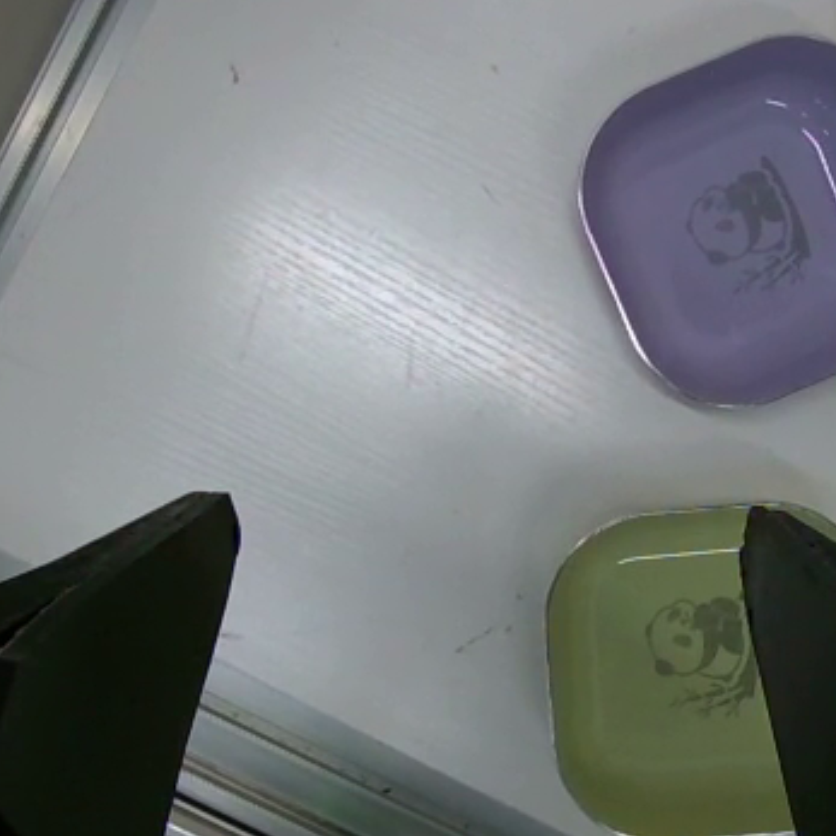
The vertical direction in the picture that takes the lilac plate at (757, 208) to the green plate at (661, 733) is down.
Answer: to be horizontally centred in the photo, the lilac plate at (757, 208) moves left.
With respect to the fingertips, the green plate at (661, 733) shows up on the right side of the frame.
